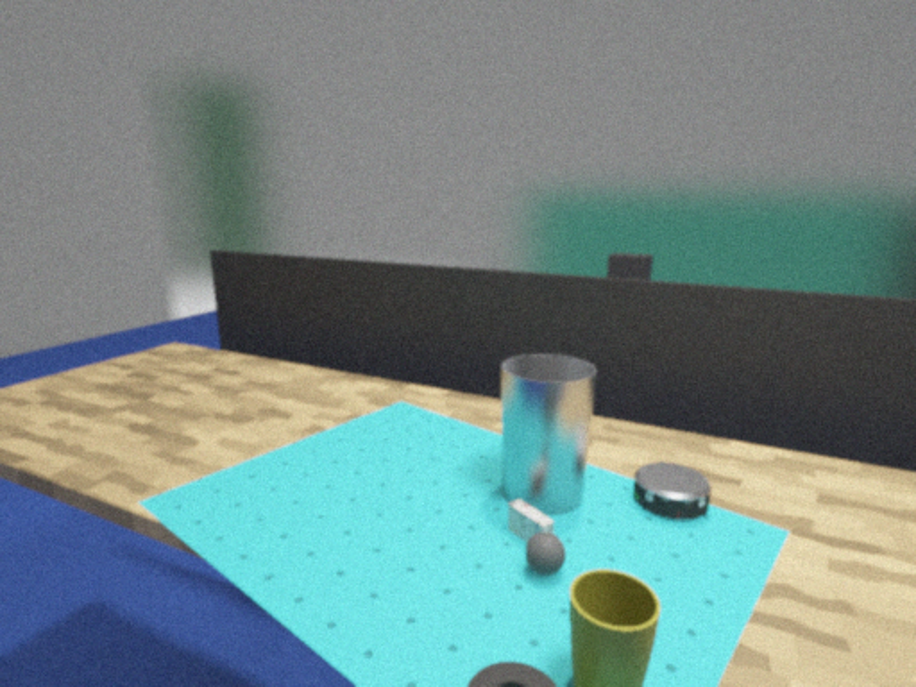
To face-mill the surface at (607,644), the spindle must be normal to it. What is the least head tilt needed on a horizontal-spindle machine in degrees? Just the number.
3
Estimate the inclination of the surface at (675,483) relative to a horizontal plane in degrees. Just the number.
1
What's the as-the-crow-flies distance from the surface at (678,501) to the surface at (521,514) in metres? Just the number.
0.18
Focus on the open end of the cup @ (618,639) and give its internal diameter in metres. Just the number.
0.06
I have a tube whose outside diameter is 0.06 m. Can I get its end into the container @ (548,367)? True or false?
True.
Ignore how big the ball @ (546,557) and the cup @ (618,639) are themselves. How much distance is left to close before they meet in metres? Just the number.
0.09
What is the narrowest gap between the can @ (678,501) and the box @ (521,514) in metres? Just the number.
0.14
